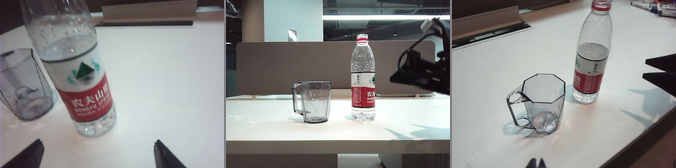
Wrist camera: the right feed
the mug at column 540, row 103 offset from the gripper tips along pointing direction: 7.3 in.
